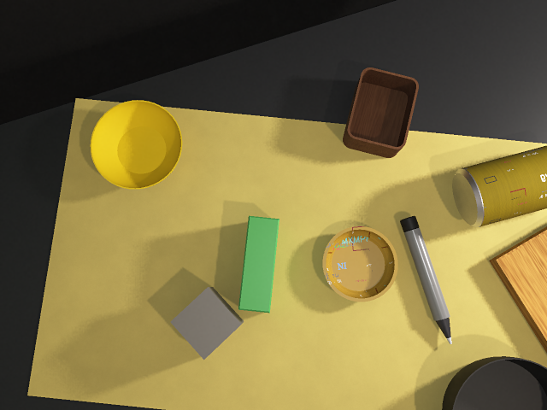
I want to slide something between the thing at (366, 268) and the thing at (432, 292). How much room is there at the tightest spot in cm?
1.9
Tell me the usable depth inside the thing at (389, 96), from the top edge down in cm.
3.8
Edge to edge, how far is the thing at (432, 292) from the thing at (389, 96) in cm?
7.2
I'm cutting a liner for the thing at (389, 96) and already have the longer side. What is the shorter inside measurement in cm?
6.0
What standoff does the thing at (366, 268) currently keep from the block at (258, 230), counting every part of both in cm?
5.1
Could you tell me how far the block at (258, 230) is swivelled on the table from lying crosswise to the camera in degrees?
84
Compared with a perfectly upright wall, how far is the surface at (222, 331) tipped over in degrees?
90
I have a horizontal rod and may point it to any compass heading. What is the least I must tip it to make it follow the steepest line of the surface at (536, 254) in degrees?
0
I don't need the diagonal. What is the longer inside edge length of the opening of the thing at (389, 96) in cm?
7.9
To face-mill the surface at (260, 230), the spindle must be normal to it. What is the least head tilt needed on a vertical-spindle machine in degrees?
0
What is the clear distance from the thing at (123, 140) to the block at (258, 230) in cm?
9.9
